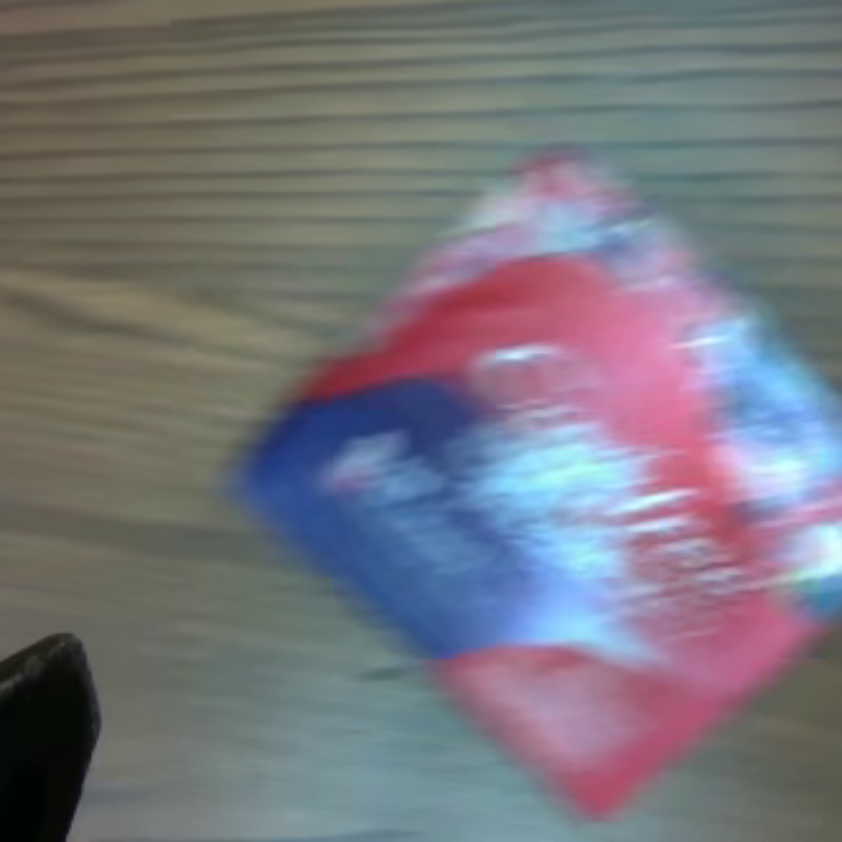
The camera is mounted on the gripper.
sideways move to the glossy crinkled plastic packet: left by 0.1 centimeters
